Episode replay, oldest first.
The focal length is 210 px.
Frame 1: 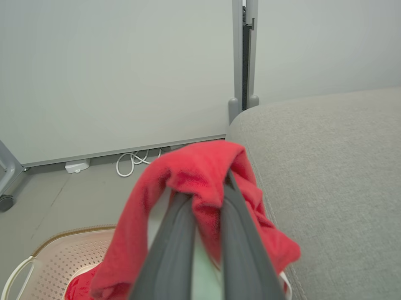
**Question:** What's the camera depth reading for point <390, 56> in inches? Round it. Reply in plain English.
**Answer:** 27 in or so.

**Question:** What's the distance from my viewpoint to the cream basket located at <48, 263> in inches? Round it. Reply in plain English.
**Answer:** That's 19 in.

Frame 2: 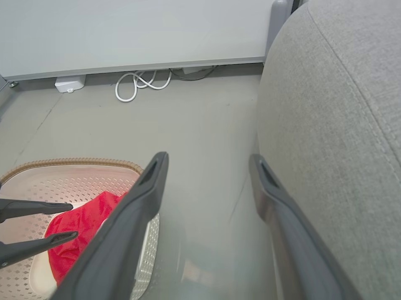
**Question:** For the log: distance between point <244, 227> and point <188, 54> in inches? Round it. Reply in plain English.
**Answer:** Close to 21 in.

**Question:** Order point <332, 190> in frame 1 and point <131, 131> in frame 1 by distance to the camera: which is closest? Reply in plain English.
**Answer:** Point <332, 190> in frame 1 is nearer.

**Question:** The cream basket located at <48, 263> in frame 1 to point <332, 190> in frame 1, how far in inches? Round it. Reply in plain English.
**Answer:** It comes to 25 in.

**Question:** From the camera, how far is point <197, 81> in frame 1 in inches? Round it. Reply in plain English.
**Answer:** The depth is 29 in.

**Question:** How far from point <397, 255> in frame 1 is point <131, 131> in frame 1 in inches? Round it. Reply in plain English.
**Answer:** 32 in or so.

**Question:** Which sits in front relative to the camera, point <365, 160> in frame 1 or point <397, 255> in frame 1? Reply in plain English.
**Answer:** Point <397, 255> in frame 1 sits closer.

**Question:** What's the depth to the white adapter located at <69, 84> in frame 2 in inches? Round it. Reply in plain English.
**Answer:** About 29 in from the camera.

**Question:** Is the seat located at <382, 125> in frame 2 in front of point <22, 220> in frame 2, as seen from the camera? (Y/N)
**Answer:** Y

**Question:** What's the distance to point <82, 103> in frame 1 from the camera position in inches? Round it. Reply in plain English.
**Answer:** Roughly 29 in from the viewpoint.

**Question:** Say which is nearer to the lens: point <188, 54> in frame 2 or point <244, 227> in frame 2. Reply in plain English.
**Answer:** It's point <244, 227> in frame 2.

